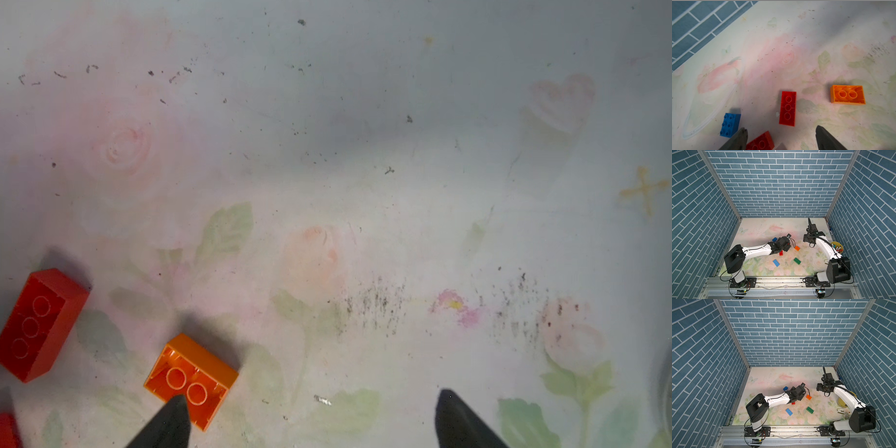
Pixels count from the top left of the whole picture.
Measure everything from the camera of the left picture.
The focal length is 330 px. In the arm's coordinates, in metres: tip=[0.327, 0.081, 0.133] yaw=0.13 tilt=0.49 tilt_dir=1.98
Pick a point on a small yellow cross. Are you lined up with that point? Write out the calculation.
Small yellow cross: at (644, 189)
Going straight down, the gripper lands at: (333, 302)
Error right in the picture ≈ 0.182 m
Error up in the picture ≈ 0.069 m
Picture right, in the arm's axes = (cos(yaw), sin(yaw)) = (cos(0.13), sin(0.13)) = (0.992, 0.130)
Picture up, in the arm's axes = (-sin(yaw), cos(yaw)) = (-0.130, 0.992)
Move = error right × picture right + error up × picture up = 0.182 × (0.992, 0.130) + 0.069 × (-0.130, 0.992) = (0.172, 0.092) m
New position = tip + move = (0.327, 0.081) + (0.172, 0.092) = (0.499, 0.173) m
Distance to move = √(0.172² + 0.092²) = 0.195 m
Lined up (within 0.02 m)? 0.195 ≥ 0.02, so no
